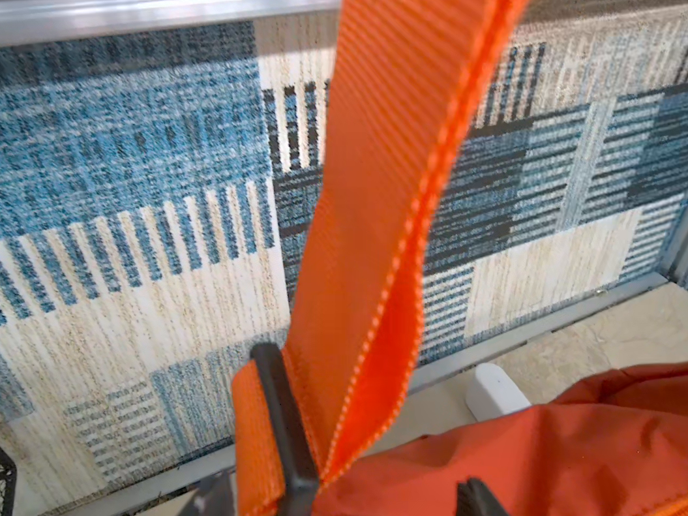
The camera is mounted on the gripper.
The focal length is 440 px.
Operator: farther from camera: the spot at 172,372 or the spot at 197,84? Reply in plain English.
Robot: That's the spot at 172,372.
Operator: farther from camera: the spot at 8,449 or the spot at 624,106? Reply in plain English.
Robot: That's the spot at 624,106.
Operator: farther from camera: the spot at 307,115 or the spot at 620,492? Reply in plain English.
Robot: That's the spot at 307,115.
Operator: The spot at 194,259 — depth, in cm? Reply in plain English.
Robot: Maybe 32.6 cm.
Operator: Based on this photo, what's the distance between the spot at 624,106 and the spot at 172,372, in cm? Reply in plain English.
Robot: 48.8 cm or so.
Operator: Tell me how far it is between the spot at 307,115 and the spot at 8,449. (in cm) Reply in plain English.
Robot: Around 32.7 cm, point to point.
